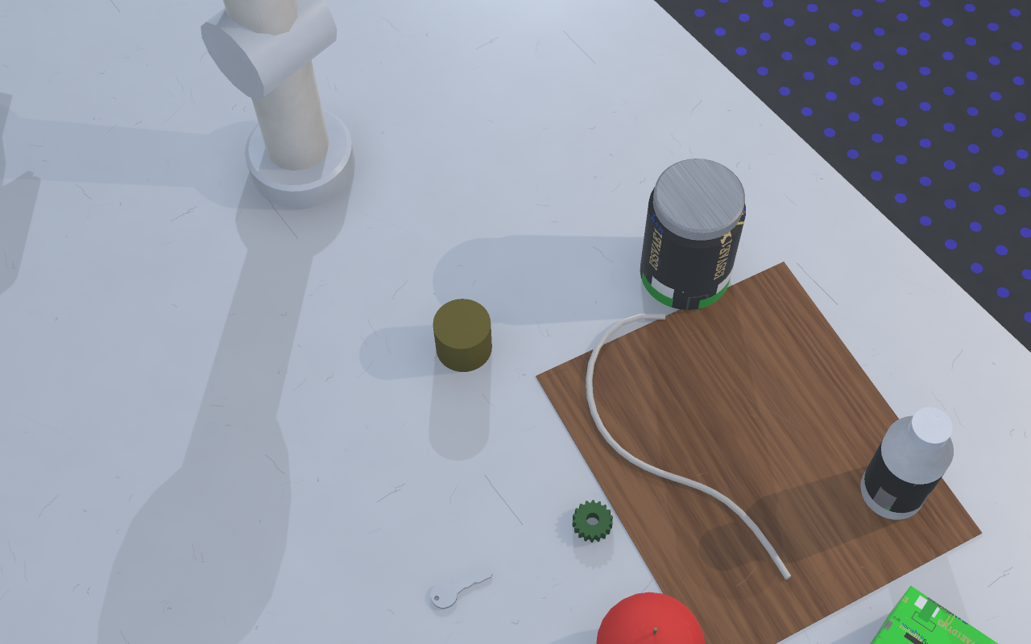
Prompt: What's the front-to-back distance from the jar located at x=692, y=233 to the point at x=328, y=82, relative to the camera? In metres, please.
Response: 0.243 m.

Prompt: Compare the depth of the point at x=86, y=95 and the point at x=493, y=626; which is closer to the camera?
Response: The point at x=493, y=626.

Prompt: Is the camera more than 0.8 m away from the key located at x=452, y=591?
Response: Yes.

